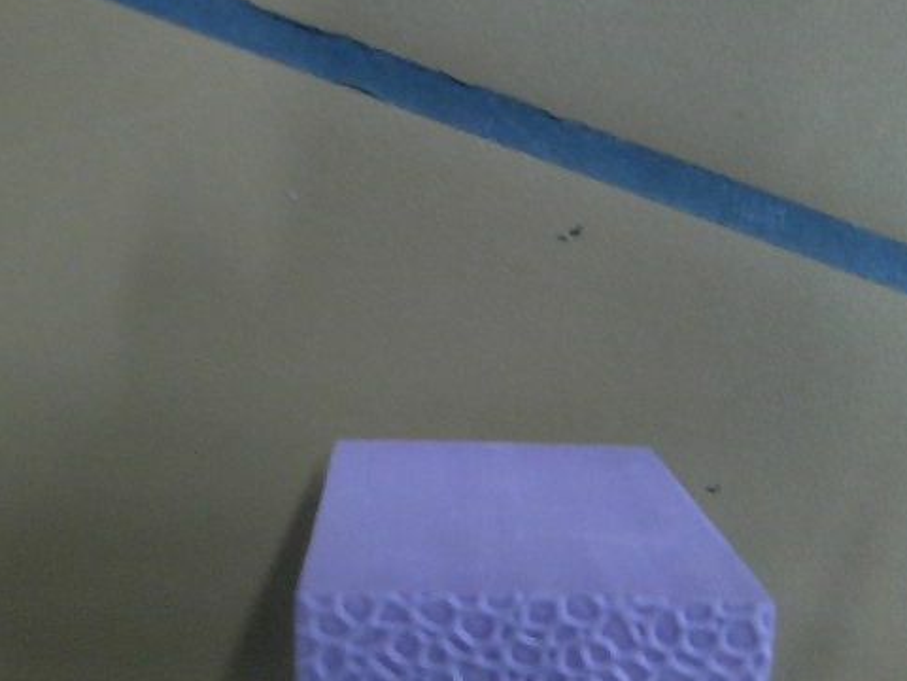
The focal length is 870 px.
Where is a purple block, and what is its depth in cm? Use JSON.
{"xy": [535, 593], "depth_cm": 11.2}
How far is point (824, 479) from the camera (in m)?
0.190
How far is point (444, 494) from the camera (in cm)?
14.8
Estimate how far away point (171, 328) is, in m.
0.179
